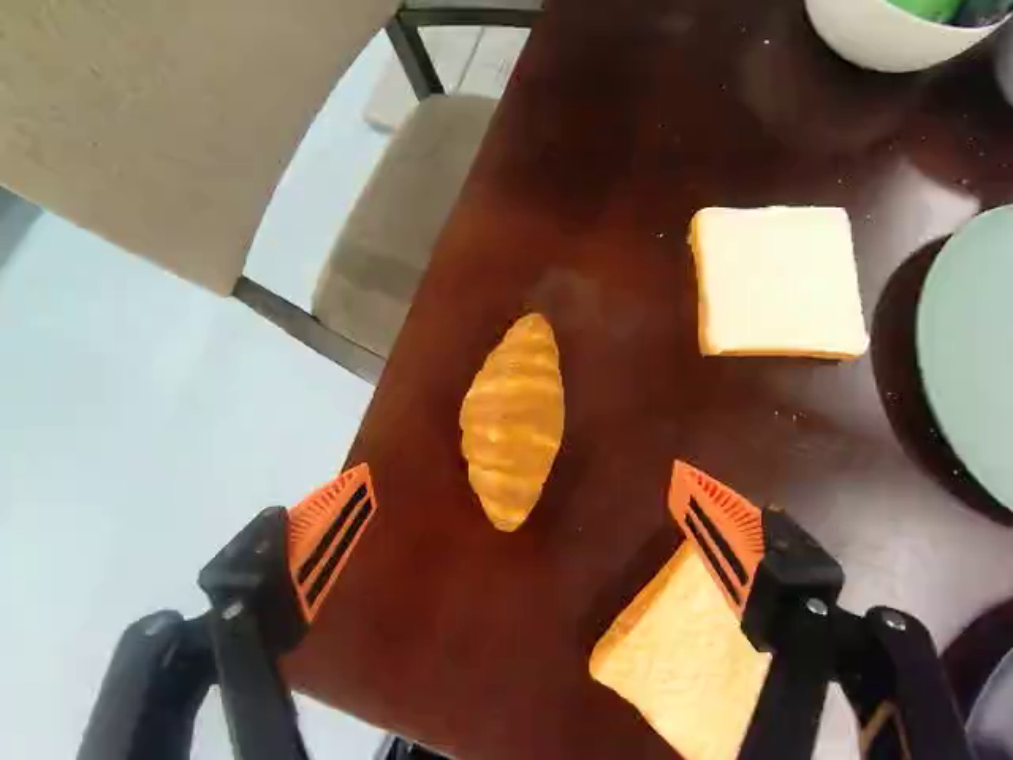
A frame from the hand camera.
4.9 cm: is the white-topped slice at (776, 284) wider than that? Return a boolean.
true

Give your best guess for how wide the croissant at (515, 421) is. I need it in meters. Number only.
0.07

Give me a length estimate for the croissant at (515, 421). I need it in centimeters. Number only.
13

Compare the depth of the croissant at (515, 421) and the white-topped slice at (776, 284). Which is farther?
white-topped slice

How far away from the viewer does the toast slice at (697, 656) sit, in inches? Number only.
9

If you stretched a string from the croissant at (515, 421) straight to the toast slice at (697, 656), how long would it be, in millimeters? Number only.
185

